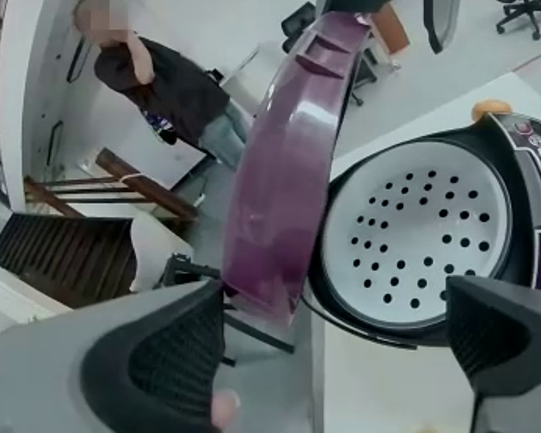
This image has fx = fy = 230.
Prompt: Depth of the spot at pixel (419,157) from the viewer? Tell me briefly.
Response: The camera is separated from the spot at pixel (419,157) by 27.4 cm.

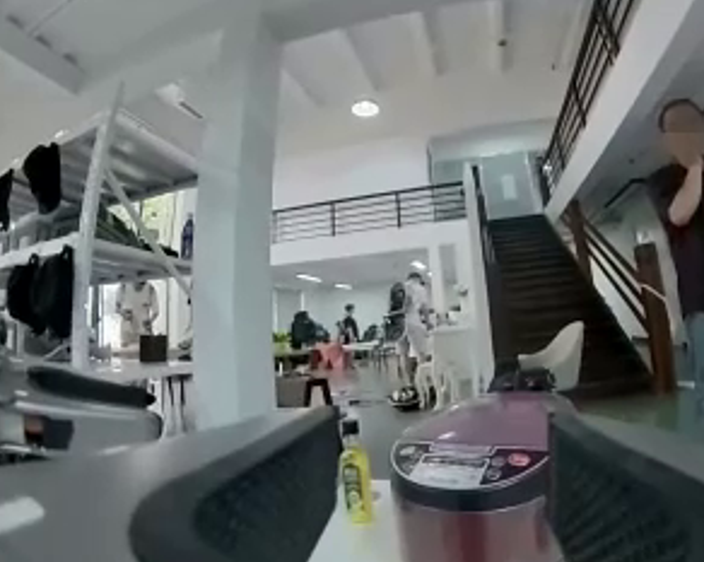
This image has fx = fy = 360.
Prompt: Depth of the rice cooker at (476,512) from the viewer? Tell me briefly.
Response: The camera is separated from the rice cooker at (476,512) by 34.7 cm.

